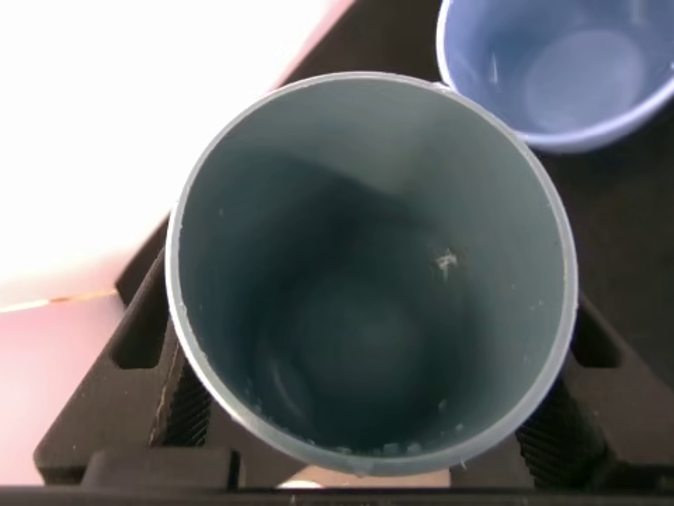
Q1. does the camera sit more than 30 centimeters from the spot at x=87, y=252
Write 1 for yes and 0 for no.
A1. 1

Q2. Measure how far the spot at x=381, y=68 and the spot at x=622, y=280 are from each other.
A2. 17.8 centimeters

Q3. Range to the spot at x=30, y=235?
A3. 33.4 centimeters

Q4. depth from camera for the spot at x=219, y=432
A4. 37.9 centimeters

